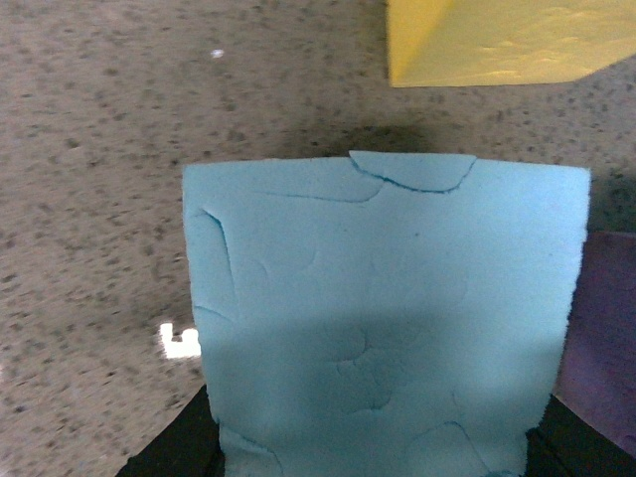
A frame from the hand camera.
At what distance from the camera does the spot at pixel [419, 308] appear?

That's 6.1 cm.

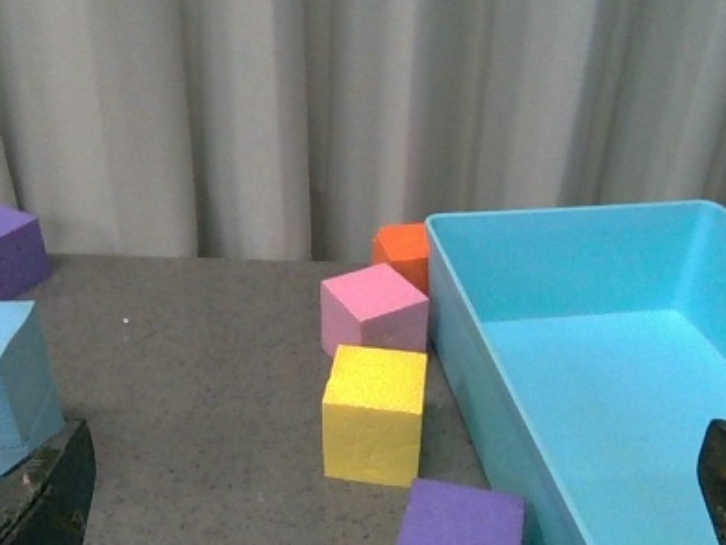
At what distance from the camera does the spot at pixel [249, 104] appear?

That's 64.4 cm.

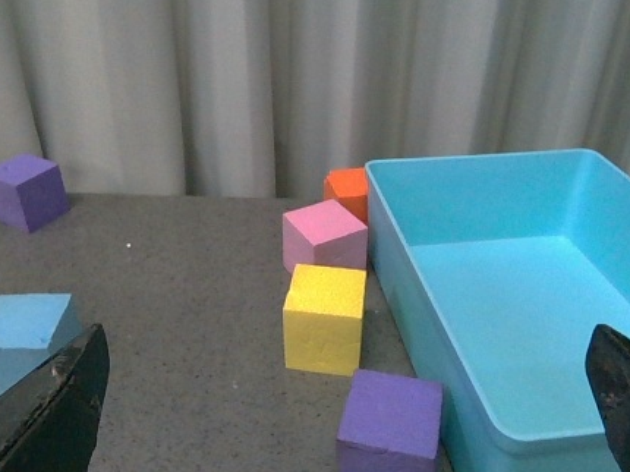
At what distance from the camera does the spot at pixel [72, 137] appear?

That's 69.2 cm.

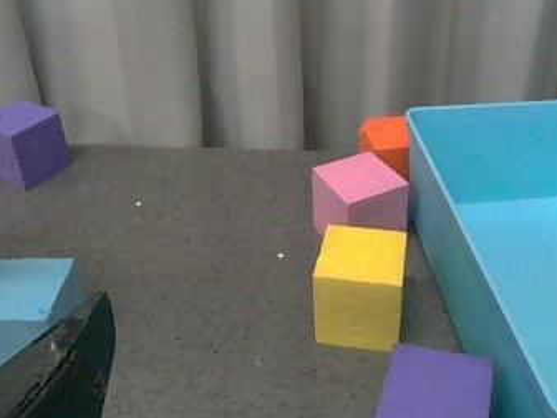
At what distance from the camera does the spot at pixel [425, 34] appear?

That's 67.1 cm.

